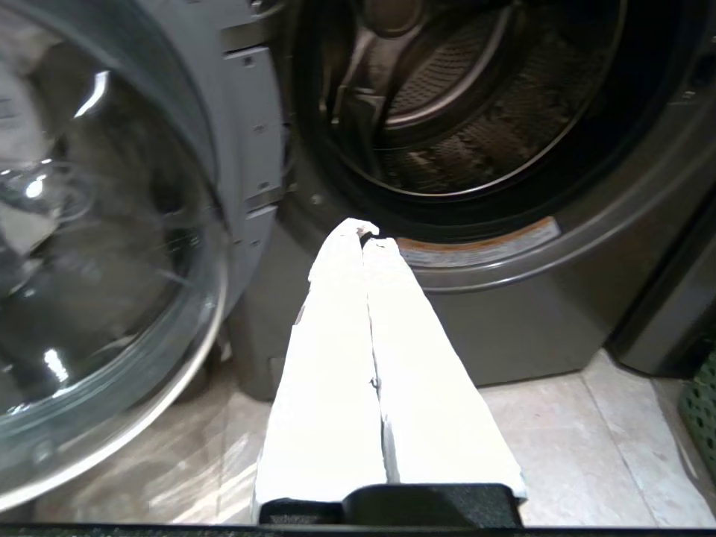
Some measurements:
the spot at (683,112) further than 40 cm from cam
Write 1 for yes and 0 for no.
Answer: 1
Is the spot at (605,92) more remote from the camera than the spot at (400,148)? Write 1 for yes and 0 for no.
Answer: 0
Any idea how far the spot at (432,109) is from the spot at (683,112)? (in centimeters)
Answer: 54.3
Is it the case that the spot at (417,33) is closer to the camera than the spot at (585,209)? Write 1 for yes and 0 for no.
Answer: 0
From the camera, how far is the spot at (446,246)? (in centimeters)
Answer: 70.2
For this image, determine the depth of the spot at (432,109). (in centimeters)
Answer: 109.1
How far off is the spot at (585,209) from the spot at (400,148)? (in centimeters)
Answer: 48.8
